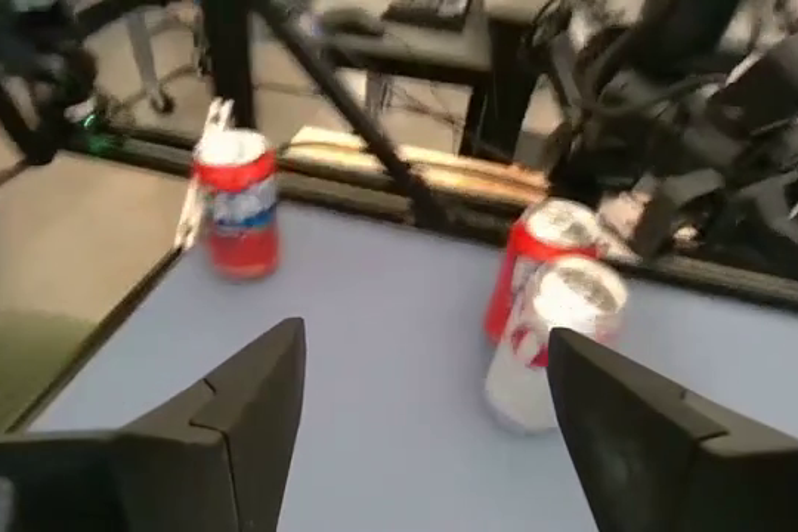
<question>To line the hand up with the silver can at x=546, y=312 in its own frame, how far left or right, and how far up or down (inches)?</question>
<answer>3.4 to the right, then 2.9 down</answer>
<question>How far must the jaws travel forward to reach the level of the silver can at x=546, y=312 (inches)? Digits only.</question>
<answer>6.7</answer>
